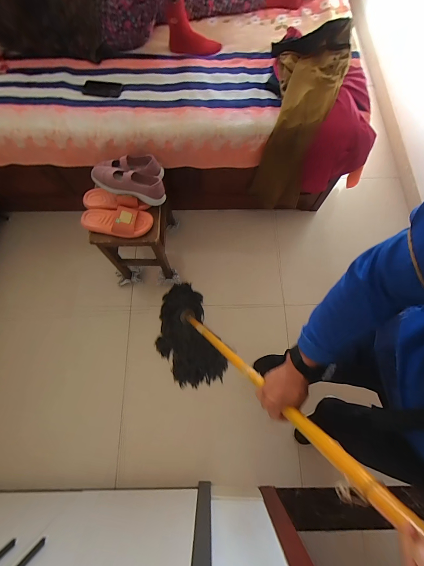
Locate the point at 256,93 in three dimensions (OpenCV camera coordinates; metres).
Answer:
(0.177, -0.750, 1.013)

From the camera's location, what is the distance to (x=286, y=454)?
111.6 centimetres

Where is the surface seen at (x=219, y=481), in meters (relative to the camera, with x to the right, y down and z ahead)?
(0.031, 0.833, 1.075)

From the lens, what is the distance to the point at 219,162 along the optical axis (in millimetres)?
1101

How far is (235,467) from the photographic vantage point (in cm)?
109.2

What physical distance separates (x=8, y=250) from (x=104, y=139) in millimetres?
731

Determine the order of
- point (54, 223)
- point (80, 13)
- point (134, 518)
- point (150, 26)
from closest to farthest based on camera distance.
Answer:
point (134, 518) < point (80, 13) < point (150, 26) < point (54, 223)

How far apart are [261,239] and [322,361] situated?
60.14 inches

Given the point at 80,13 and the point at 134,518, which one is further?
the point at 80,13

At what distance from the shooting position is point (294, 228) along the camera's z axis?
73.25 inches

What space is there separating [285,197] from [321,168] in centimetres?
24.7

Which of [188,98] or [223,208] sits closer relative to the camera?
[188,98]

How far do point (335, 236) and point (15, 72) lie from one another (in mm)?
2023

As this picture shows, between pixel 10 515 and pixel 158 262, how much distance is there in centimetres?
99.6

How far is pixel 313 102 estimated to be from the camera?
0.93m

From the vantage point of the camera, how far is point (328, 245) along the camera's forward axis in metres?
1.96

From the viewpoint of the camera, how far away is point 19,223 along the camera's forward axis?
1330mm

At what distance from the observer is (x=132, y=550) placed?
743mm

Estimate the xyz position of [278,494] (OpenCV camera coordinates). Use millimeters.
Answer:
(275, 871, 1054)

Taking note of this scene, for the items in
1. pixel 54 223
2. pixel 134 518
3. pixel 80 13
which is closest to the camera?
pixel 134 518

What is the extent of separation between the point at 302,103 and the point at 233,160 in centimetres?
31.7

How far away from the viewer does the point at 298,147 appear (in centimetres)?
100.6

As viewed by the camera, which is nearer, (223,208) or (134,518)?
(134,518)
